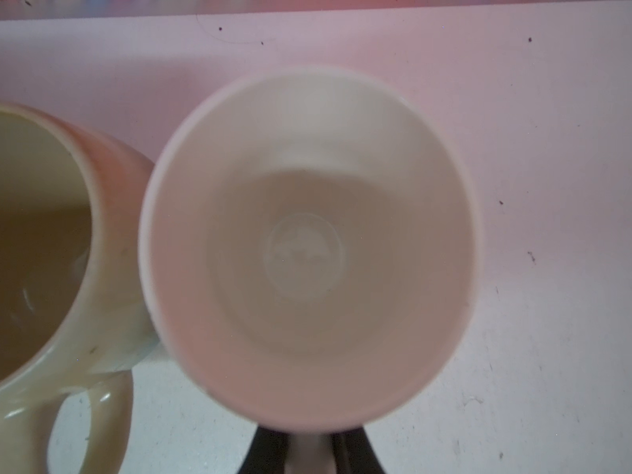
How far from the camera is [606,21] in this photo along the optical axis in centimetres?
21.5

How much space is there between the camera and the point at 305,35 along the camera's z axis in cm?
19.2

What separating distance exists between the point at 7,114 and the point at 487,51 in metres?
0.272

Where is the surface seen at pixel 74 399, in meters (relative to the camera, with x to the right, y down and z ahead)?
(-0.135, 0.085, 0.142)

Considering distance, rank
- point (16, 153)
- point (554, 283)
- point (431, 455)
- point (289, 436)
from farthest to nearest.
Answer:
point (554, 283) > point (431, 455) > point (16, 153) > point (289, 436)

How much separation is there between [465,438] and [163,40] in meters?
0.308

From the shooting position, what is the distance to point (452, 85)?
0.195 meters

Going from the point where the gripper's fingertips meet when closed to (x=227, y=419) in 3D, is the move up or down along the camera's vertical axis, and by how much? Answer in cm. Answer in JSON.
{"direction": "down", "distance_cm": 4.6}

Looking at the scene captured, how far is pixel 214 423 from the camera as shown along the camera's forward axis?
146mm

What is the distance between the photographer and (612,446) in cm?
16.2

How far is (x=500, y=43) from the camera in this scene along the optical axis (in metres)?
0.205

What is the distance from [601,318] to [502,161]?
0.109m

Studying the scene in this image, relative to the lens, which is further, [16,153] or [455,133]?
[455,133]

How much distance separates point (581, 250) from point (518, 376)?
0.291 ft

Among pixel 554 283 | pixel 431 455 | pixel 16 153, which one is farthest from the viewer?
pixel 554 283

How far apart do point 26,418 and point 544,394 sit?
0.241 m

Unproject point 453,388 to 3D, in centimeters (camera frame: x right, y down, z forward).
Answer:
(8.1, 8.4, 16.0)

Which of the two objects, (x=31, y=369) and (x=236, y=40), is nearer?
(x=31, y=369)

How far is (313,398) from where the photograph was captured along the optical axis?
6.6cm

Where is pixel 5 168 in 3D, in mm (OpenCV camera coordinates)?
(-115, -24, 93)

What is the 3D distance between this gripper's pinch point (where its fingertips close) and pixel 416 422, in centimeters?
10.0

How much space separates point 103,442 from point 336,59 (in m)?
0.240

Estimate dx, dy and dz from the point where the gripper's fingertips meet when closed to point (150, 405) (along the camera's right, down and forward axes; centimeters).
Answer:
(-8.8, 3.8, 5.1)

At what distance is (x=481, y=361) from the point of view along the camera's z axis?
0.164 metres

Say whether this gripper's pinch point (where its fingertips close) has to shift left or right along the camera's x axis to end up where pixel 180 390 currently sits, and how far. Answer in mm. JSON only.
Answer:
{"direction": "left", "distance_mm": 72}

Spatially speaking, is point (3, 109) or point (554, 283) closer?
point (3, 109)

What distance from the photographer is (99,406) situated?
0.112 metres
